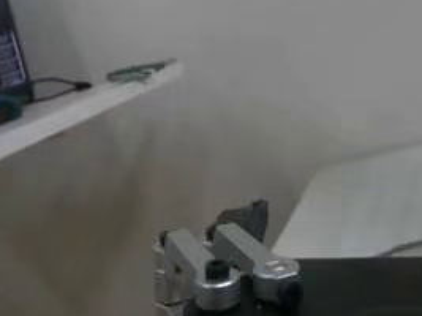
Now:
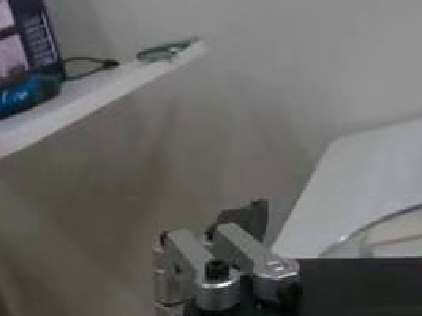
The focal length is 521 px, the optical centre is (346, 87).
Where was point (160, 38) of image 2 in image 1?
[135, 59]
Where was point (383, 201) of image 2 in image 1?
[371, 236]
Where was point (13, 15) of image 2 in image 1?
out of view
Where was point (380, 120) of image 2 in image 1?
[368, 148]
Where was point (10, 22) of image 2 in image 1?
out of view
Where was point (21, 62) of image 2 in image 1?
out of view
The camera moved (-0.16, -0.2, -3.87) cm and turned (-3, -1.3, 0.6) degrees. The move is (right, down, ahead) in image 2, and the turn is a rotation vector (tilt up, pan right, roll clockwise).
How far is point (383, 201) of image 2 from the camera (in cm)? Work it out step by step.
Same point in image 1: (371, 236)
Lens distortion: small
Corrected for the turn = (371, 236) rotated by (3, 1.3, -0.6) degrees = (384, 207)
Shift in y = 207 - 201 = 6 px, too small to triangulate
Estimated depth ≈ 54.9 cm
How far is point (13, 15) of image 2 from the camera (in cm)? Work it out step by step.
Same point in image 1: out of view, so can't triangulate
Estimated depth ≈ 75.5 cm
